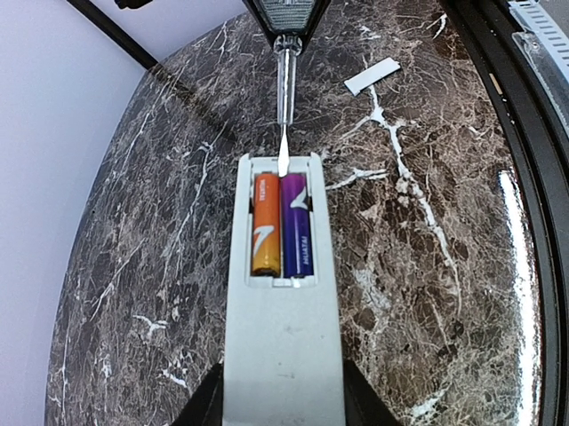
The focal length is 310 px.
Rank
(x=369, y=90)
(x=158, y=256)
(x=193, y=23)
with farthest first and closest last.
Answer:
(x=193, y=23), (x=158, y=256), (x=369, y=90)

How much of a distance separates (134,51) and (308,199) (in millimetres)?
881

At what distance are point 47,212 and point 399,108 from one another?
0.66 m

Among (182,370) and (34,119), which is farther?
(34,119)

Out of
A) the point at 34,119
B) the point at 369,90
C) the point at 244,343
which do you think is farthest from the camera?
the point at 34,119

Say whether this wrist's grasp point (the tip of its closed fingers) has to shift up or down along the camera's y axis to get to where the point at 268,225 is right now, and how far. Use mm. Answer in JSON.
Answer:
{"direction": "up", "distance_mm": 50}

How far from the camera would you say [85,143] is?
612mm

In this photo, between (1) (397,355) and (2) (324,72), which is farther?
(2) (324,72)

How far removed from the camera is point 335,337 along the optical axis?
0.276 ft

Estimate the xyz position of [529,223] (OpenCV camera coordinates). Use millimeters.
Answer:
(181, 7, 167)

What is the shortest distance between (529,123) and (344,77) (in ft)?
0.67

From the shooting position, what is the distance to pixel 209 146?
1.290 feet

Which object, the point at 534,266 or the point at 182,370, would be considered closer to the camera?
the point at 534,266

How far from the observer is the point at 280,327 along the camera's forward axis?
0.285ft

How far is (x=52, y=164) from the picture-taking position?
1.749 ft

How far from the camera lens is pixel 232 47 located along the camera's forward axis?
50.3cm

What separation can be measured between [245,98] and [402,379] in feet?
1.23

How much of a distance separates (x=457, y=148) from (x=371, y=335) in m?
0.17

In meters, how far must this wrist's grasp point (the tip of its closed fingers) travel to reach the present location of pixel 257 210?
0.06

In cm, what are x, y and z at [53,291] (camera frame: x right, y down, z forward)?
(-46.1, 16.0, 49.9)

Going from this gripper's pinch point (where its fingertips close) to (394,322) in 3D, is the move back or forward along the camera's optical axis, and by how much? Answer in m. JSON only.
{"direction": "forward", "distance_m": 0.102}

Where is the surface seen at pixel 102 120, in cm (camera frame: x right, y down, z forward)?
(-43.9, -23.6, 65.7)

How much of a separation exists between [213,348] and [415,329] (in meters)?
0.18

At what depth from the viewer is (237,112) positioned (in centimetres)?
39.4

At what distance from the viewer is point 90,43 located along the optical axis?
617 mm

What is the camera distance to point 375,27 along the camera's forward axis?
13.02 inches

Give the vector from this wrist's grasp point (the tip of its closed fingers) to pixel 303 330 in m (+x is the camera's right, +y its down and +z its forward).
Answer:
(0.005, -0.019, -0.006)
